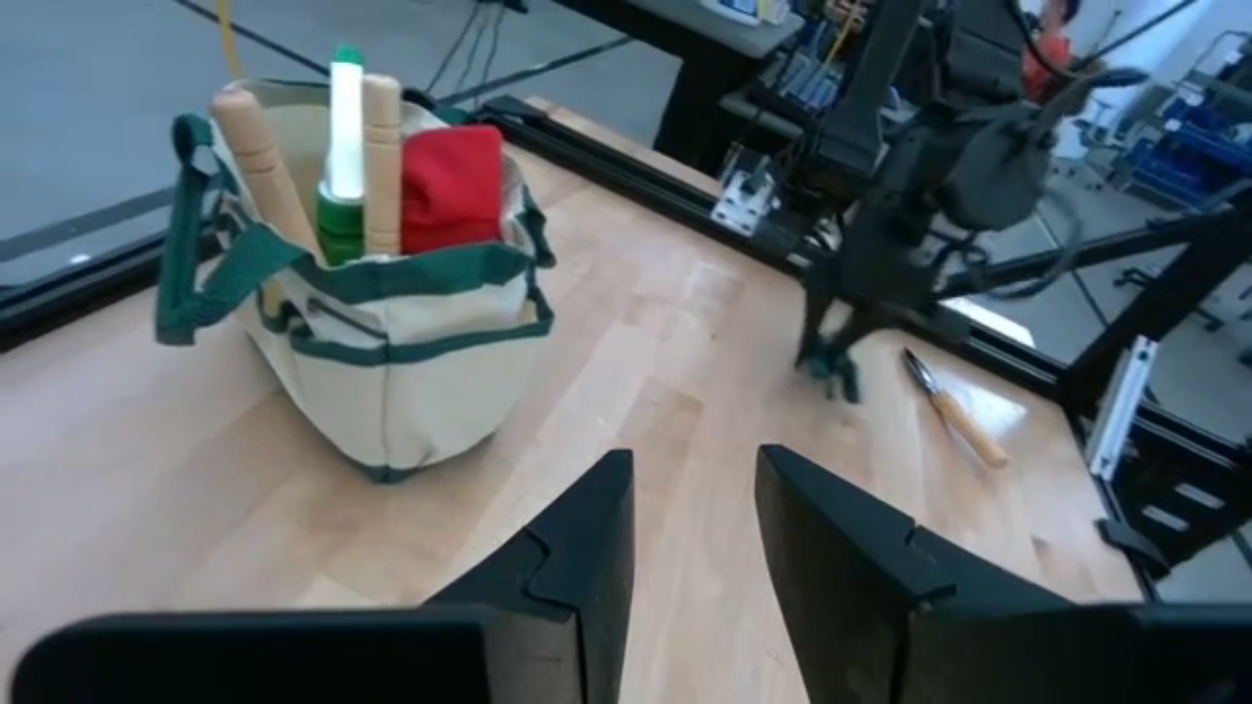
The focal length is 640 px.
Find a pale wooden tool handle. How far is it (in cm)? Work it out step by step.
Location: (988, 450)
Edges: (935, 394), (1004, 466)
Apparent size = √((1004 - 935)² + (466 - 394)²) = 100 px
Real size ≈ 8.9 cm
Depth = focal length · real size / apparent size = 640 · 8.9 / 100 = 57.0 cm
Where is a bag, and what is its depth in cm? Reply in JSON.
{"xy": [398, 339], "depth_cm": 26.8}
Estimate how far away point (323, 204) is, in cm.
29.4
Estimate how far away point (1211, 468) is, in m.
0.686
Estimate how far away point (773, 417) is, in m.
0.505
